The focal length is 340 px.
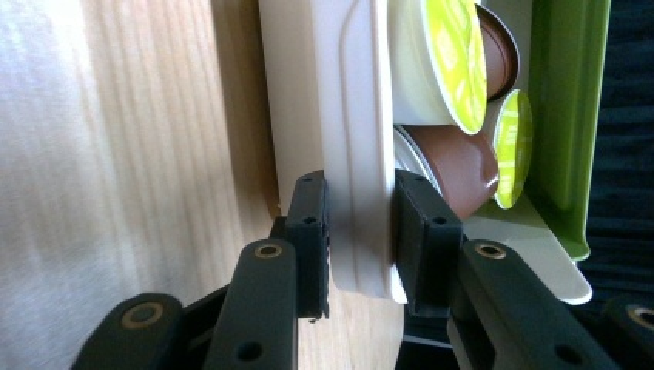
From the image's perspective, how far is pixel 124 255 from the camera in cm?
8.6

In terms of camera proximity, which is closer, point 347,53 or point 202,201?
point 347,53

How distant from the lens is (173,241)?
101mm

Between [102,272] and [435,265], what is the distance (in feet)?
0.260

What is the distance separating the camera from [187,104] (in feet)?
0.344

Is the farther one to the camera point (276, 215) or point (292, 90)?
point (276, 215)

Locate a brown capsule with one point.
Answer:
[454, 164]

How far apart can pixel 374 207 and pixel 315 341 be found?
146 millimetres

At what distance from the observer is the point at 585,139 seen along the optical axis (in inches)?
5.40

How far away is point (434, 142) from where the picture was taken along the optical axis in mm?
118

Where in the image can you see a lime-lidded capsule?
(449, 63)

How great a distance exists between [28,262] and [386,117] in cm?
8.5

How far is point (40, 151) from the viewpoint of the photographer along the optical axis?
0.224 ft

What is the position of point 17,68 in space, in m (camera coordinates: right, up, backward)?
(-0.060, 0.022, -0.065)

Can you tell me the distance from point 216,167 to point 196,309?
0.065m

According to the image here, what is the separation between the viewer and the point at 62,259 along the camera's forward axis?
0.073 m

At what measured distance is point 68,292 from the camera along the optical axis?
0.243 ft

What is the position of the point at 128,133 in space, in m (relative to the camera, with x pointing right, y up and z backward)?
(-0.051, 0.013, -0.086)

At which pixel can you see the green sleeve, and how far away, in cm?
(565, 116), 14.7 cm

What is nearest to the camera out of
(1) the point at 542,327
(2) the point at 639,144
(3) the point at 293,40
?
(1) the point at 542,327
